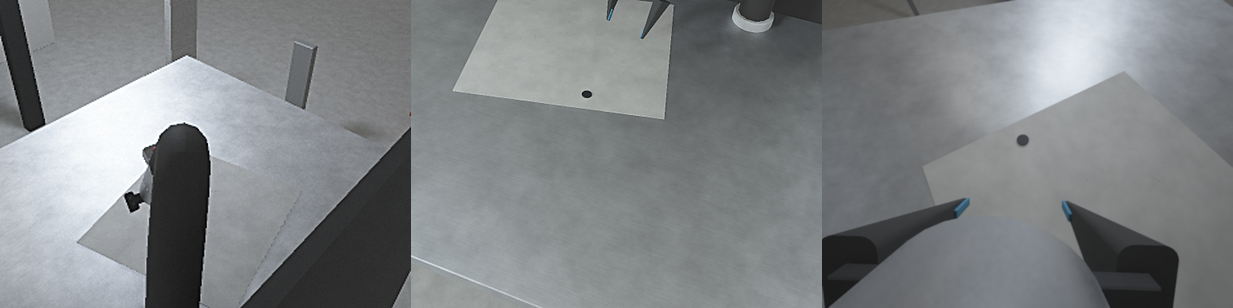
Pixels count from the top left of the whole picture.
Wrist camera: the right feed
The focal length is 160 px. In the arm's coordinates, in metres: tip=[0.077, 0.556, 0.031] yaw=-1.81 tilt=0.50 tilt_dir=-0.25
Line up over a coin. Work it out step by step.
Coin: pixel (1022, 140)
Spot straight below the gripper: (1020, 210)
Error right in the picture ≈ -0.001 m
Error up in the picture ≈ 0.104 m
Picture right, in the arm's axes = (cos(yaw), sin(yaw)) = (cos(-1.81), sin(-1.81)) = (-0.237, -0.972)
Picture up, in the arm's axes = (-sin(yaw), cos(yaw)) = (0.972, -0.237)
Move = error right * picture right + error up * picture up = -0.001 * (-0.237, -0.972) + 0.104 * (0.972, -0.237) = (0.101, -0.024) m
Target = tip + move = (0.077, 0.556) + (0.101, -0.024) = (0.178, 0.532) m
Length of the move = sqrt(0.101^2 + (-0.024)^2) = 0.104 m
Already lined up (within 0.02 m)? 0.104 >= 0.02, so no
